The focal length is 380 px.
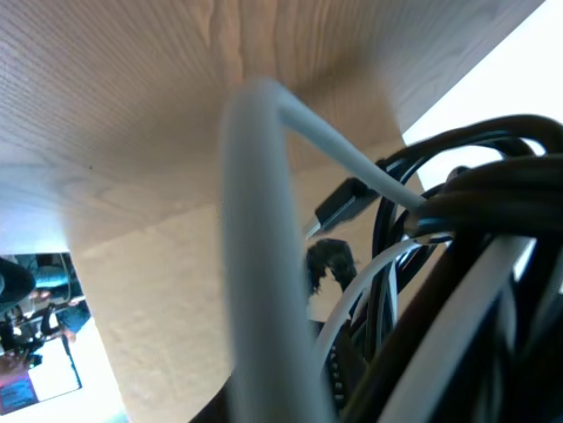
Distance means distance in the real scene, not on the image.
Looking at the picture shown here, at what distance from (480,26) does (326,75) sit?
6.91 inches

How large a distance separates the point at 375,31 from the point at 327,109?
0.179 m

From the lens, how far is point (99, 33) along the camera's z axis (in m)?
0.215

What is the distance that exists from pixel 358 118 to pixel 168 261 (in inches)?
21.57

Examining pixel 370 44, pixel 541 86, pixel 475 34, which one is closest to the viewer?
pixel 370 44

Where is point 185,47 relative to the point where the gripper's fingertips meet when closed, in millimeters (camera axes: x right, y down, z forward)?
(-68, -141, 160)

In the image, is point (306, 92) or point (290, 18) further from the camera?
point (306, 92)

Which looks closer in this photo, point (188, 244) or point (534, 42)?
point (534, 42)

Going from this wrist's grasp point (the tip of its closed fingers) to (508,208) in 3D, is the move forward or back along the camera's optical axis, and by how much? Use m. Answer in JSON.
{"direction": "back", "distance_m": 0.028}

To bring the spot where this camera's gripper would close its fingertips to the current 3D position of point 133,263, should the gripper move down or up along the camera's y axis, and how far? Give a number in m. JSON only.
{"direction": "down", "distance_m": 0.085}

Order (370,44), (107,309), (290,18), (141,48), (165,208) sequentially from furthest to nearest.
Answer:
(107,309), (165,208), (370,44), (290,18), (141,48)

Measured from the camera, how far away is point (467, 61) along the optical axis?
49.3 centimetres

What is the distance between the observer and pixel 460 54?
45.3 cm

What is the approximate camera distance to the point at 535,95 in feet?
1.508

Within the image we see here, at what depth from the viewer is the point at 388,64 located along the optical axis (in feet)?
1.335

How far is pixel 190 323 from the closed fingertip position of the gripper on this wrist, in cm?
84.4

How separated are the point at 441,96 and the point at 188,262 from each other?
63.5 cm

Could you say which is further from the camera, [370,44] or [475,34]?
[475,34]

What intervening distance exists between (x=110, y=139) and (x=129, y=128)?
0.93 inches

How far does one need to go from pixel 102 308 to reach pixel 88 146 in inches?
25.12

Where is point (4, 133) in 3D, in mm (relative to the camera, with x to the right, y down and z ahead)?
(-198, -56, 286)

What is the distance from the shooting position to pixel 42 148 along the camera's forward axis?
1.078 ft

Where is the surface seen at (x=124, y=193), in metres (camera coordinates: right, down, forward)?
(-0.221, -0.026, 0.557)

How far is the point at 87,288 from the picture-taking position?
0.888 m

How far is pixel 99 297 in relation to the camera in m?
0.886

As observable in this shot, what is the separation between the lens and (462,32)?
1.269ft

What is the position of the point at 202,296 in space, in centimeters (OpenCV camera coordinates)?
(-17.9, 19.4, 88.6)
